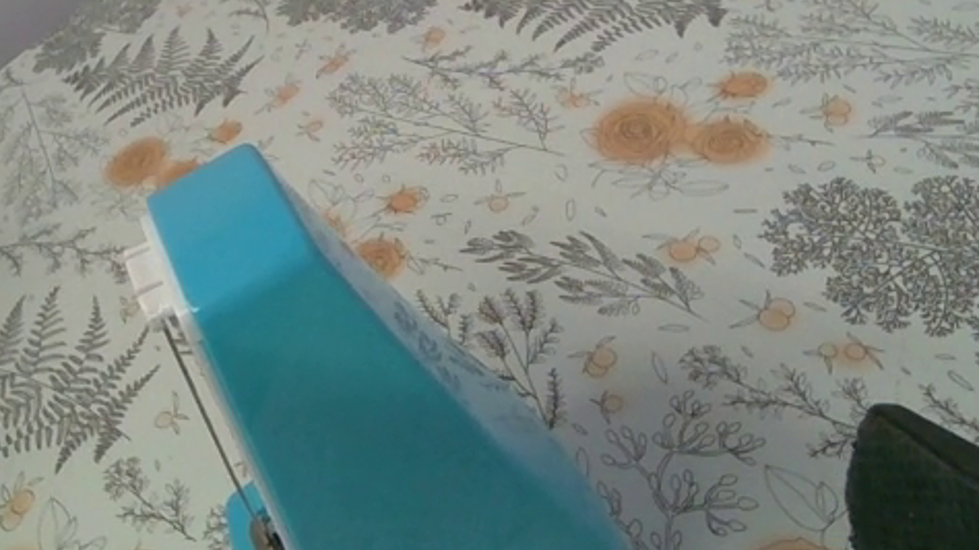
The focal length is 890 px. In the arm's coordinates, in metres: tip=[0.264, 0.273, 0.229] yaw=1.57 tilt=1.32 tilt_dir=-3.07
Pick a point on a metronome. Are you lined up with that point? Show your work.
Metronome: pixel (395, 424)
Where the gripper would land if lowered vertically: below the picture
Offset right in the picture ≈ -0.023 m
Offset up in the picture ≈ 0.049 m
Picture right, in the arm's axes = (cos(yaw), sin(yaw)) = (cos(1.57), sin(1.57)) = (0.001, 1.000)
Picture up, in the arm's axes = (-sin(yaw), cos(yaw)) = (-1.000, 0.001)
Move = offset right × picture right + offset up × picture up = -0.023 × (0.001, 1.000) + 0.049 × (-1.000, 0.001) = (-0.049, -0.023) m
Target = tip + move = (0.264, 0.273) + (-0.049, -0.023) = (0.215, 0.250) m
Length of the move = √((-0.049)² + (-0.023)²) = 0.054 m
Lined up (within 0.02 m)? 0.054 ≥ 0.02, so no
